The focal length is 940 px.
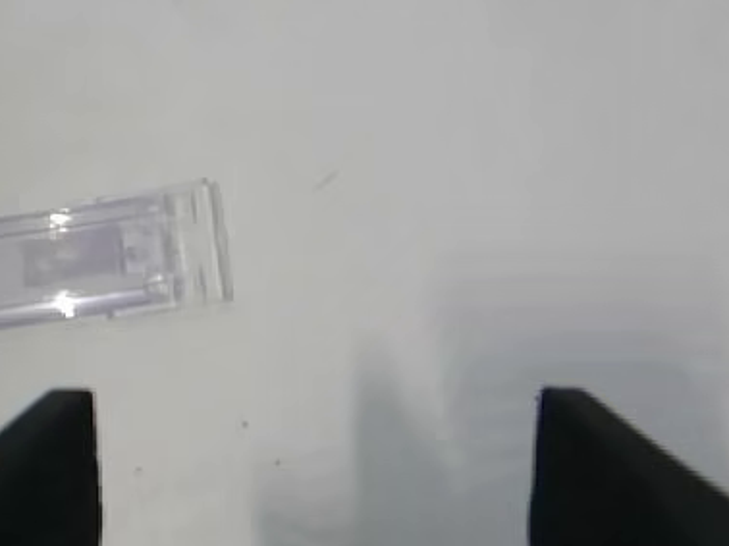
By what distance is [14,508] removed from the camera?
9.0cm

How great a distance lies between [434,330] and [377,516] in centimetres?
5.8

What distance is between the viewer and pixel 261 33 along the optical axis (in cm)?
30.7

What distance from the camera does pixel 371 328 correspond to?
0.953 feet

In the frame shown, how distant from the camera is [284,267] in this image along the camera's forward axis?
0.961 ft

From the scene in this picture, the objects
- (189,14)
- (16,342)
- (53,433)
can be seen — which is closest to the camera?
(53,433)

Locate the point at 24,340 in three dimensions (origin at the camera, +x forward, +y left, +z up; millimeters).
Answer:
(285, 104, -21)

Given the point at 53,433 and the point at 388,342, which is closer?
the point at 53,433

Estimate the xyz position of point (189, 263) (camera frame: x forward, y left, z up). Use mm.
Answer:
(292, 55, 3)

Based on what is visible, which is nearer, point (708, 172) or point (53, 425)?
point (53, 425)

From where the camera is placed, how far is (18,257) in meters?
0.290

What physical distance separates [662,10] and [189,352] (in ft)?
0.620

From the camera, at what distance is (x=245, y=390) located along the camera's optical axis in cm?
28.5

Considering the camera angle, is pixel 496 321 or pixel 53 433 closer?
pixel 53 433

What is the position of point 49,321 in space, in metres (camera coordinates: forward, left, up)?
(0.287, 0.097, -0.015)

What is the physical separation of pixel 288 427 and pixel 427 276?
0.207 feet

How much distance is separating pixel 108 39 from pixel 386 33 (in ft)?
0.299

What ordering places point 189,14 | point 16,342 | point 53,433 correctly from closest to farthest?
point 53,433 < point 16,342 < point 189,14

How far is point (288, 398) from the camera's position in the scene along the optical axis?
0.936ft

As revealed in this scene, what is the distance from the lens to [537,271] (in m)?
0.296

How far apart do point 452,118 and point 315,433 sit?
0.358 ft

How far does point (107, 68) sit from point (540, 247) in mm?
151

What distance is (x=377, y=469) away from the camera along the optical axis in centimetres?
28.2
